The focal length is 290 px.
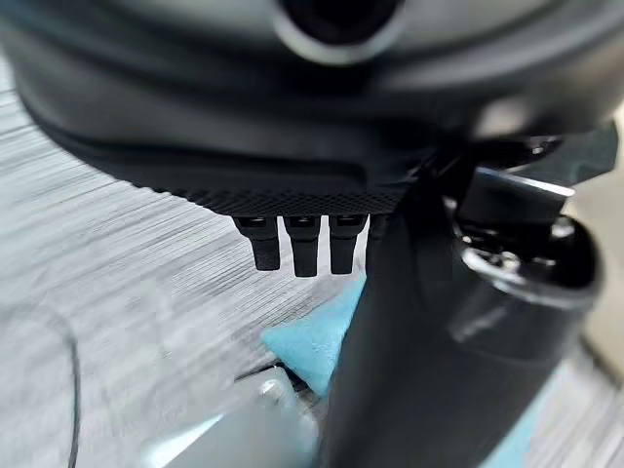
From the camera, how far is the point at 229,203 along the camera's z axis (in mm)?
89

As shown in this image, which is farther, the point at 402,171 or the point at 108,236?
the point at 108,236

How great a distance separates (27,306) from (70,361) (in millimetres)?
129

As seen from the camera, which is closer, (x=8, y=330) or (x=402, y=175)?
(x=402, y=175)

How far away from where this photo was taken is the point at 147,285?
570mm

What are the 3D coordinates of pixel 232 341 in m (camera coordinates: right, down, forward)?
(-0.179, 0.184, 0.566)

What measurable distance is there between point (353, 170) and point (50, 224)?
0.737 metres

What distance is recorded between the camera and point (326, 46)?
0.051 m

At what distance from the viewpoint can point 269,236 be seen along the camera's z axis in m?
0.160

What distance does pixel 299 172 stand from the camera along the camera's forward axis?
68 millimetres

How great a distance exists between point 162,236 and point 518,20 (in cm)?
65.6

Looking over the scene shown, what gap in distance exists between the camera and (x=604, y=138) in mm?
60

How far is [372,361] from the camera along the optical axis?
7.5cm

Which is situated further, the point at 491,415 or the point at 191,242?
the point at 191,242

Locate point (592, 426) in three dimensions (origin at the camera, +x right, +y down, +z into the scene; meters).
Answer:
(0.579, 0.394, 0.633)

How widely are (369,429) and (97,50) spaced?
0.103 meters

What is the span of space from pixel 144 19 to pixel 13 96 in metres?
0.885

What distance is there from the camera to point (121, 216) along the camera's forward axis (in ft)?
1.947

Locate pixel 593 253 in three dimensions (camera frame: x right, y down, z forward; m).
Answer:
(0.052, 0.002, 0.057)

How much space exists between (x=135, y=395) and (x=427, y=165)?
646mm

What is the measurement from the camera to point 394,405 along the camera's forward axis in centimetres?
7.3
